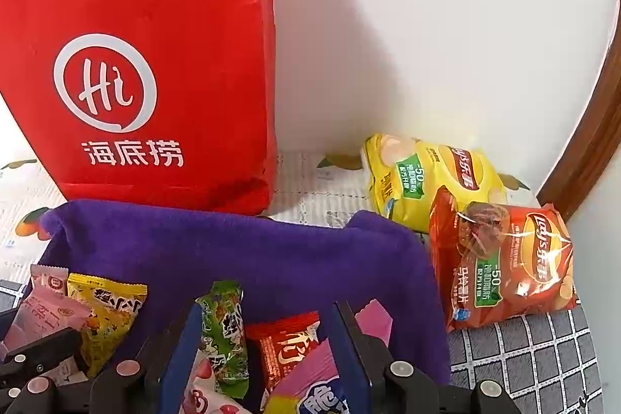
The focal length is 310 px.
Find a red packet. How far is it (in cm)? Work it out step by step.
Pixel: (289, 353)
Endpoints: (261, 360), (318, 339)
Span in pixels = sqrt((318 - 261)^2 + (360 - 339)^2) = 61 px
Real span: about 4.2 cm
Depth = focal length * real span / span in pixels = 310 * 4.2 / 61 = 21.3 cm
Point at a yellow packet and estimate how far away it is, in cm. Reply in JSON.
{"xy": [109, 315], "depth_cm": 20.9}
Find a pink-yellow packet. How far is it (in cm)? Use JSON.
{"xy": [315, 412], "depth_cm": 13.7}
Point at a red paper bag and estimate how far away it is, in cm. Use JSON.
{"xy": [157, 86], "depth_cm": 18.1}
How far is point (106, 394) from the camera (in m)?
0.063
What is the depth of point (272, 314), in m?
0.239
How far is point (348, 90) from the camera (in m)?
0.307
